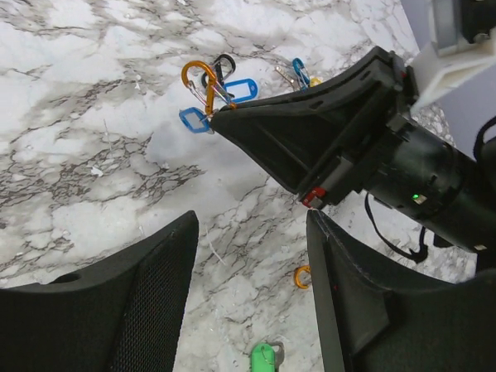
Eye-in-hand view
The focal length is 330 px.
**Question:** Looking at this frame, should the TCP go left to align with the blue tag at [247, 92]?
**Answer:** Yes.

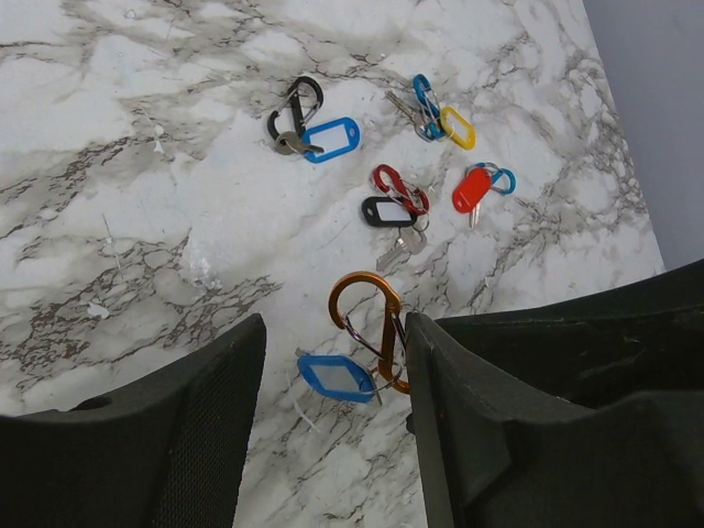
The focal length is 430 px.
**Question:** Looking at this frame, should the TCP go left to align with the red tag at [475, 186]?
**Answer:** No.

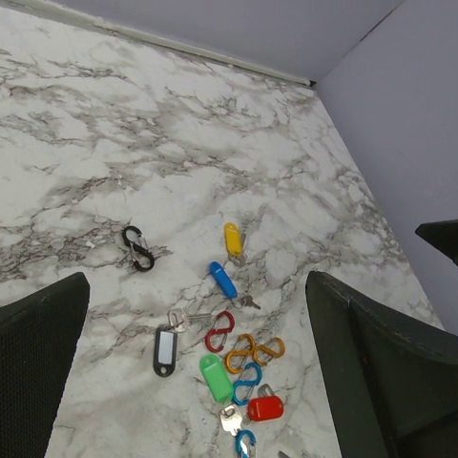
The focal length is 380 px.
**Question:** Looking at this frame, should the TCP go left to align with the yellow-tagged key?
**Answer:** No.

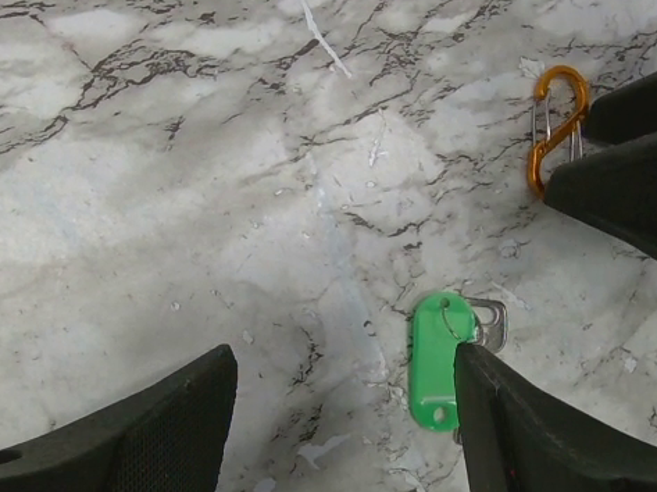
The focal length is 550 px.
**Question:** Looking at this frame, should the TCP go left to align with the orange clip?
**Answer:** No.

